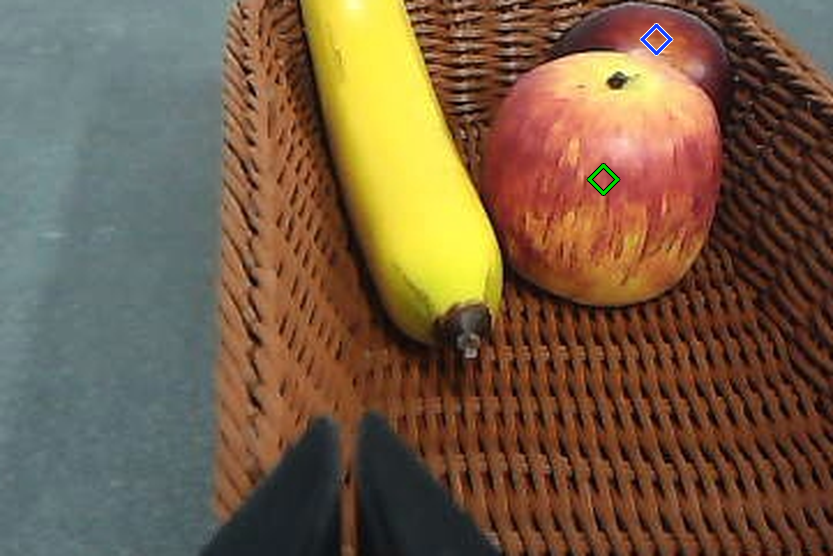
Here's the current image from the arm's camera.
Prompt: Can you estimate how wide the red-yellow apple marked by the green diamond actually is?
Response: Approx. 6.8 centimetres

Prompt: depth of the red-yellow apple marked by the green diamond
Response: Approx. 29.0 centimetres

